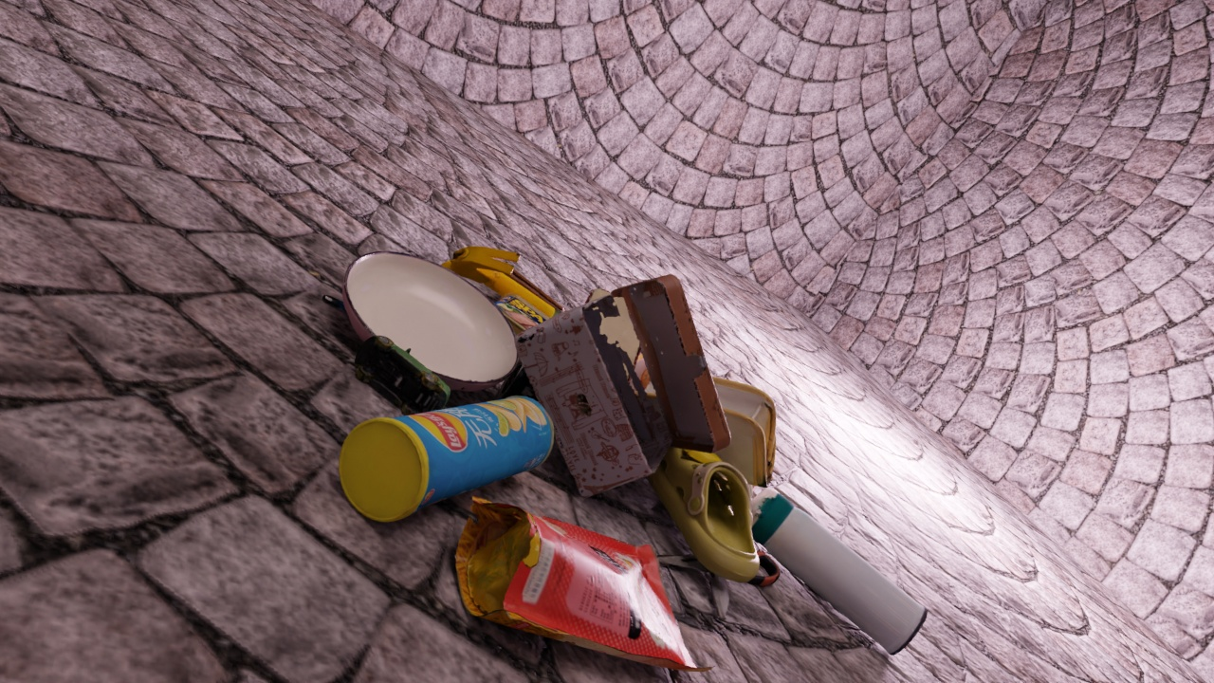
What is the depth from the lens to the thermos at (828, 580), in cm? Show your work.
Edge pixels: (751, 501), (915, 635)
Actual size parallel to the image plane ~ 24.4 cm
Size in pixels = sqrt((915 - 751)**2 + (635 - 501)**2) = 212 px
Focal length ~ 870 px
Distance from the camera = focal length * actual size / size in pixels = 870 * 24.4 / 212 = 100.1 cm
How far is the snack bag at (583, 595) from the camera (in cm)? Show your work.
Edge pixels: (460, 595), (710, 669)
Actual size parallel to the image plane ~ 19.5 cm
Size in pixels = sqrt((710 - 460)**2 + (669 - 595)**2) = 261 px
Distance from the camera = focal length * actual size / size in pixels = 870 * 19.5 / 261 = 65.0 cm
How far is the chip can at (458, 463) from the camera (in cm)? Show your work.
Edge pixels: (341, 485), (548, 415)
Actual size parallel to the image plane ~ 17.2 cm
Size in pixels = sqrt((548 - 341)**2 + (485 - 415)**2) = 219 px
Distance from the camera = focal length * actual size / size in pixels = 870 * 17.2 / 219 = 68.3 cm
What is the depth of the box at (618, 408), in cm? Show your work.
Edge pixels: (590, 301), (653, 472)
Actual size parallel to the image plane ~ 18.2 cm
Size in pixels = sqrt((653 - 590)**2 + (472 - 301)**2) = 182 px
Distance from the camera = focal length * actual size / size in pixels = 870 * 18.2 / 182 = 87.0 cm
